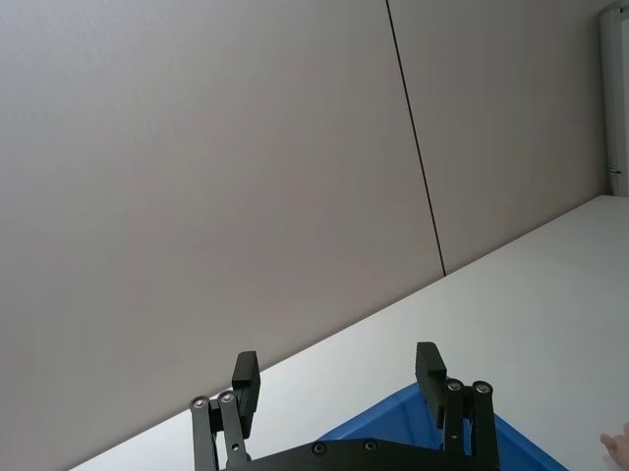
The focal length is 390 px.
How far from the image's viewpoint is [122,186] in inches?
18.19

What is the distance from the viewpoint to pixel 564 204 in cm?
78.3

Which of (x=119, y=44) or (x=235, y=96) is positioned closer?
(x=119, y=44)

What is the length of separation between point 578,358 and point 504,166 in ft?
1.247

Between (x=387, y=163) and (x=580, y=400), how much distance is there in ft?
1.264

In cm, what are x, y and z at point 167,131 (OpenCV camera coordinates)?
(-18.2, -12.0, 47.3)

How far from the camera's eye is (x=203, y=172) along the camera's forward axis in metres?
0.498

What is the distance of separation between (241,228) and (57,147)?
230mm

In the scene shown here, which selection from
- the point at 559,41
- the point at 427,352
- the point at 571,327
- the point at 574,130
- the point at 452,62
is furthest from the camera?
the point at 574,130

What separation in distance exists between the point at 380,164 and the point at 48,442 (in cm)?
57.7

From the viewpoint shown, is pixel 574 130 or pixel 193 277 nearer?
pixel 193 277

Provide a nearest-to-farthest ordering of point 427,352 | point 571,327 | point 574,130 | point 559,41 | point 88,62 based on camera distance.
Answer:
point 427,352 < point 88,62 < point 571,327 < point 559,41 < point 574,130

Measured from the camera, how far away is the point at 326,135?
558 mm

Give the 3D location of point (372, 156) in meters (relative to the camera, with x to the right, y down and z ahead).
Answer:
(0.087, -0.112, 0.593)

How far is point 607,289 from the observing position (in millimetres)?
525

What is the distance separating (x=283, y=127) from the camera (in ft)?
1.740

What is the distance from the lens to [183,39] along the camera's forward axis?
0.464 metres

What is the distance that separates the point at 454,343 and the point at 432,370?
1.275ft

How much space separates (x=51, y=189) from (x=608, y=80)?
0.944 metres

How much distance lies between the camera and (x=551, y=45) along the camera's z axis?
693 mm

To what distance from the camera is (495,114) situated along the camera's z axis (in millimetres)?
672

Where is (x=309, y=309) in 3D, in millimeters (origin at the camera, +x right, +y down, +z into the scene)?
(-11, 122, 592)

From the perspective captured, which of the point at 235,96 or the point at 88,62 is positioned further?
the point at 235,96
